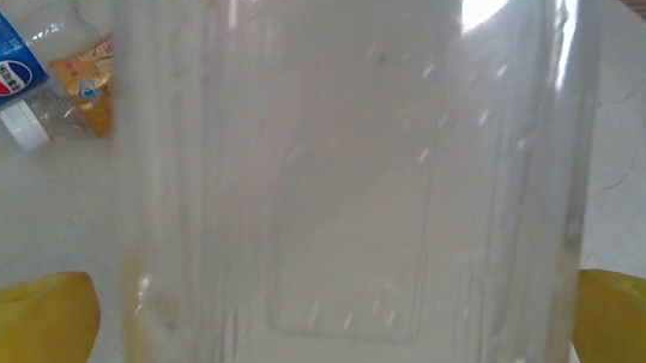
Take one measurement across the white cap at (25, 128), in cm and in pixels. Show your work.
Physical size ≈ 3.0 cm
Edge pixels: (9, 106), (38, 146)
Size in the image = √((38 − 9)² + (146 − 106)²) = 49 px
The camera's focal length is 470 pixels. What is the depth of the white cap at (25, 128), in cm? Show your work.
Depth = focal length × physical size / size in the image = 470 × 3.0 / 49 = 28.8 cm
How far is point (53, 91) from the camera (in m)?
0.294
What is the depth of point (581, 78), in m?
0.468
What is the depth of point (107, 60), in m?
0.301
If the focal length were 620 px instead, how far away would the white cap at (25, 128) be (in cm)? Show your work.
Depth = focal length × physical size / size in the image = 620 × 3.0 / 49 = 38.0 cm
